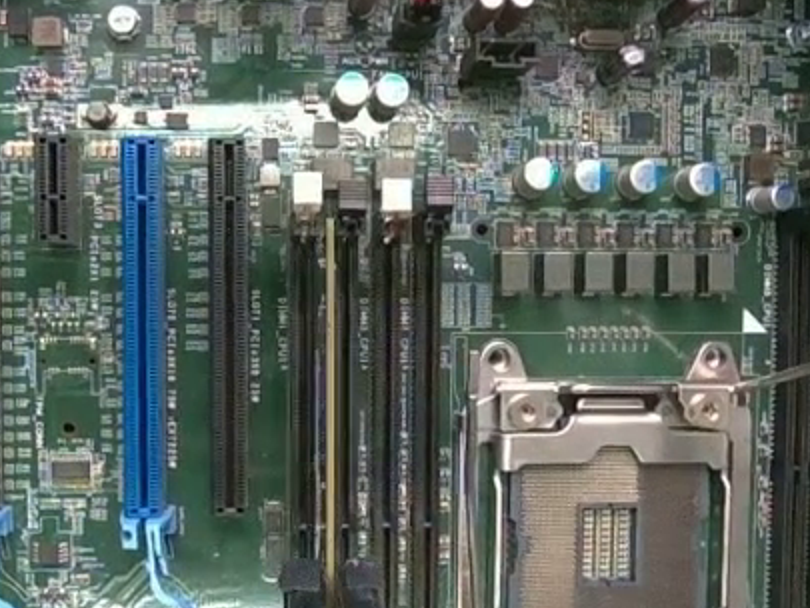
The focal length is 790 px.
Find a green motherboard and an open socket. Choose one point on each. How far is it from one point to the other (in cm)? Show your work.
Green motherboard: at (75, 455), depth ≈ 19.5 cm
Open socket: at (615, 525), depth ≈ 19.9 cm
Gap in the image plane ≈ 13.7 cm
Depth gap = 19.9 − 19.5 = 0.4 cm
Distance = √(gap in the image plane² + depth gap²) = √(13.7² + 0.4²) = 13.7 cm
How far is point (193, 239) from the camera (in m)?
0.19
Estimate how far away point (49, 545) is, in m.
0.20
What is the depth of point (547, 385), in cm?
19.5
